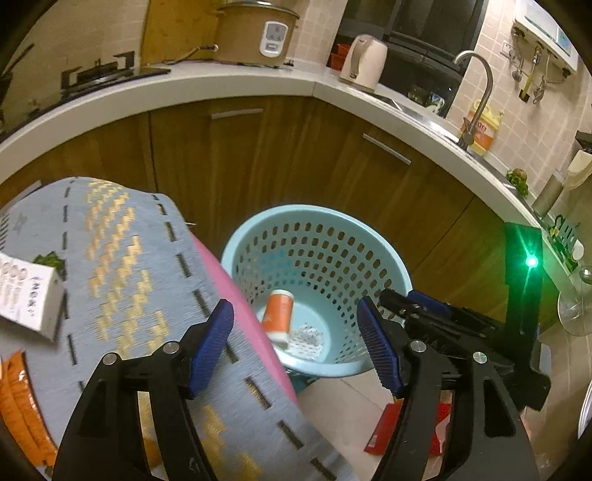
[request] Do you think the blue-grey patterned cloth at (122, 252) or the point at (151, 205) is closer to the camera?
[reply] The blue-grey patterned cloth at (122, 252)
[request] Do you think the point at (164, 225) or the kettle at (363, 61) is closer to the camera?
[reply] The point at (164, 225)
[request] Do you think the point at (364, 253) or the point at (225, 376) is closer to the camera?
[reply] The point at (225, 376)
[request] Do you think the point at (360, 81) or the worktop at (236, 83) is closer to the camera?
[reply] The worktop at (236, 83)
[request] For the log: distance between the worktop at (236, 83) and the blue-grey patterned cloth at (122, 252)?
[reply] 39.5 cm
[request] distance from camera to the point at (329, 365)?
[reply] 20.8 cm
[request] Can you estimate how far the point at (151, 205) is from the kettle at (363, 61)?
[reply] 86.4 cm
